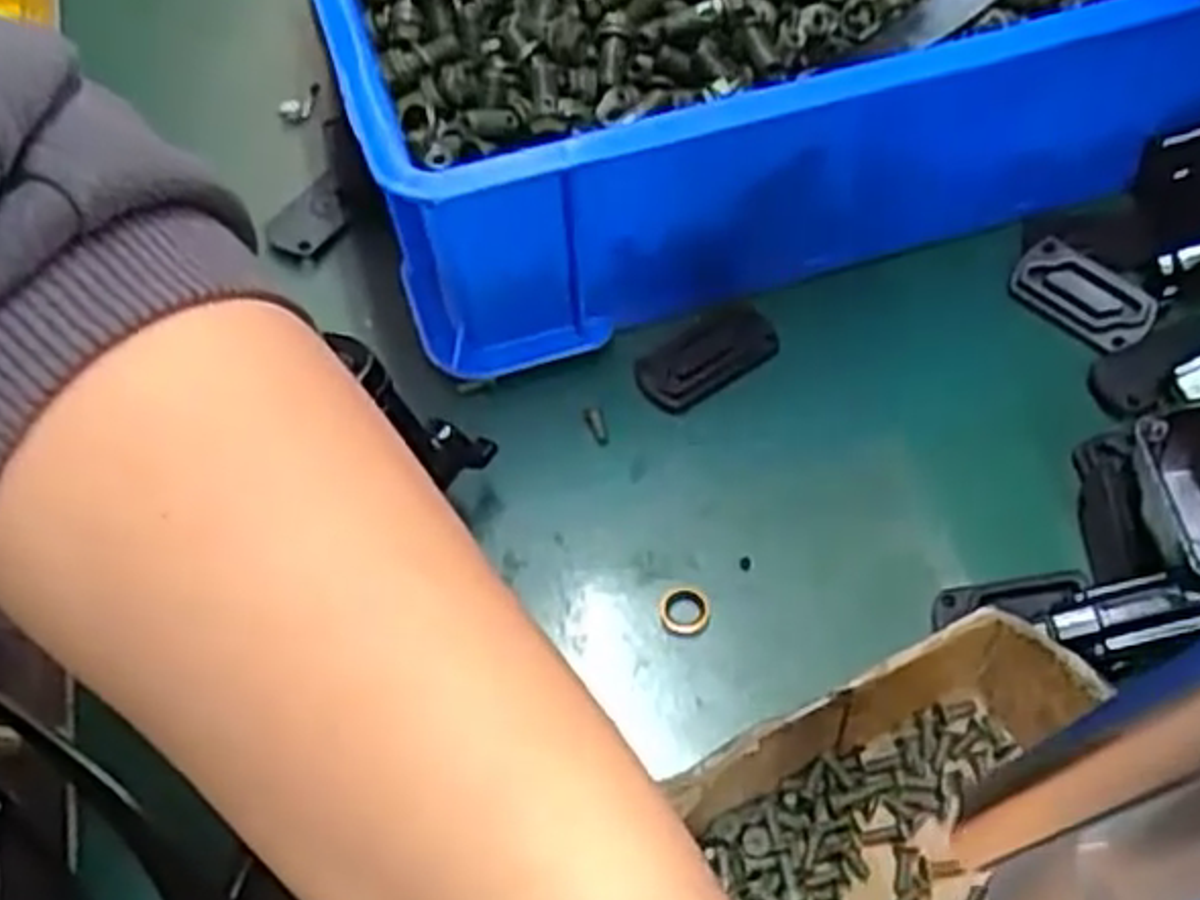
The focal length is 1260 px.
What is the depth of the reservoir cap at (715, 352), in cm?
42.4
